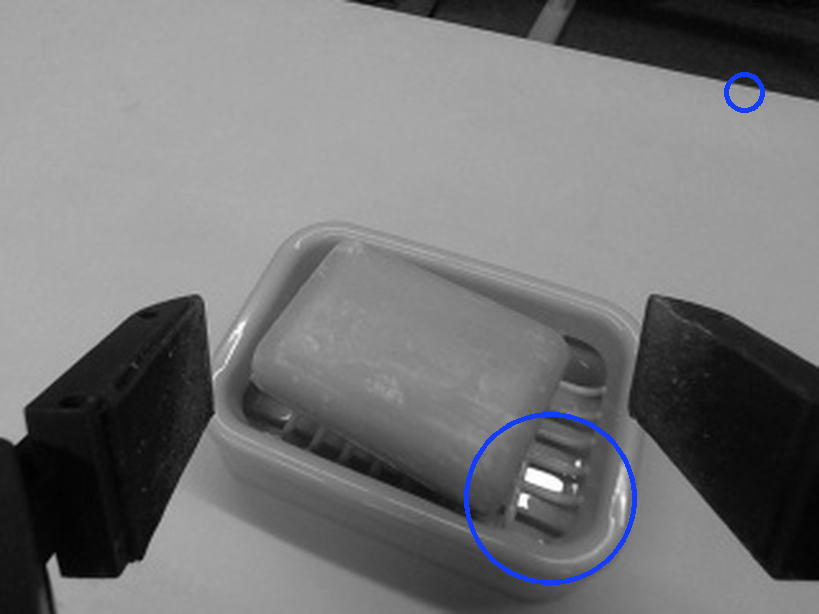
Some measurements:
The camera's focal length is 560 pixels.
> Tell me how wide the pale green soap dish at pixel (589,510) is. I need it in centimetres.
12.1 centimeters.
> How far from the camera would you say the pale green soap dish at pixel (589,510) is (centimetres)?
14.4 centimeters.
